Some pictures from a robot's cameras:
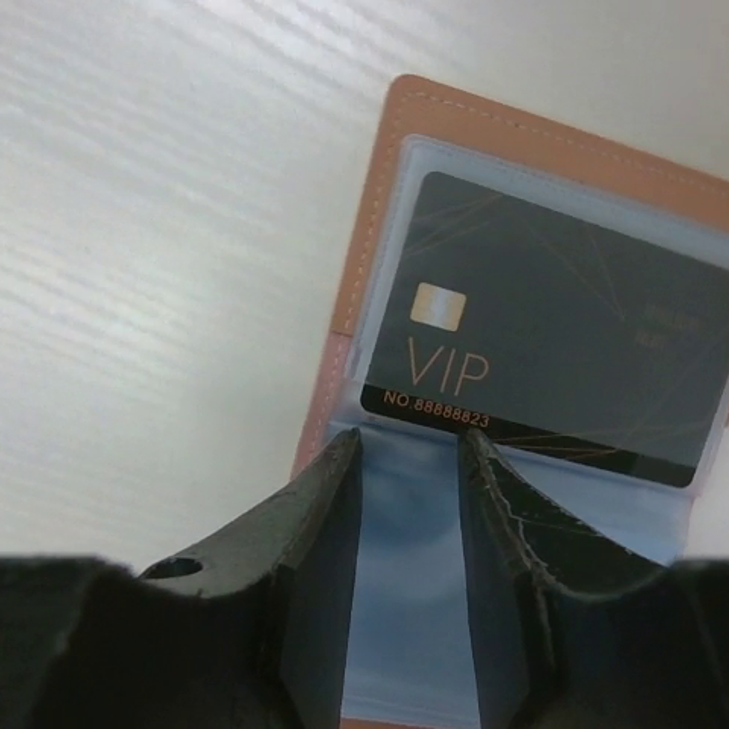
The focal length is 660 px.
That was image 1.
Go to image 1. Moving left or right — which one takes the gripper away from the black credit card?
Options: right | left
left
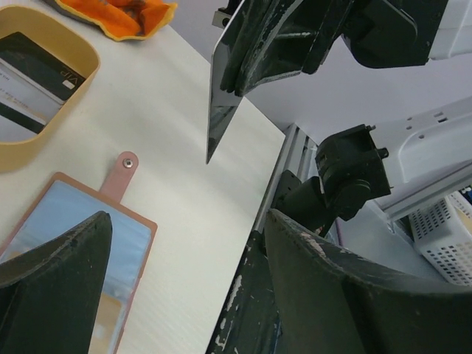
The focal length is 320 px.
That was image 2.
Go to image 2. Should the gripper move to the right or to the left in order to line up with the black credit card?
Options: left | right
left
